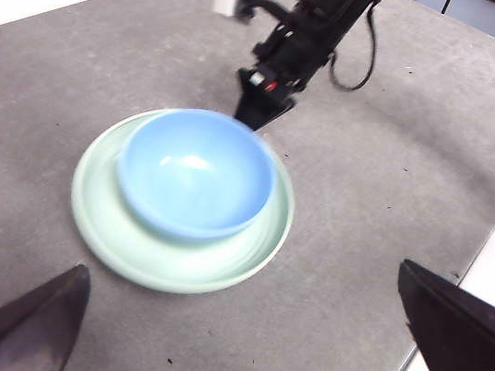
Q: To grab the green plate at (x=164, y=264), do I steer left or right?
1. left
2. right
A: 1
Q: For alignment with the blue bowl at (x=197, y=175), would you move the gripper left or right?
1. right
2. left
A: 2
Q: what's the forward distance to the blue bowl from the fingertips along the gripper's pointing direction
1. 12.7 in
2. 6.0 in
A: 1
Q: Give the depth of the green plate relative to the camera.
1. 4.5 in
2. 15.1 in
3. 27.7 in
4. 8.2 in
A: 2
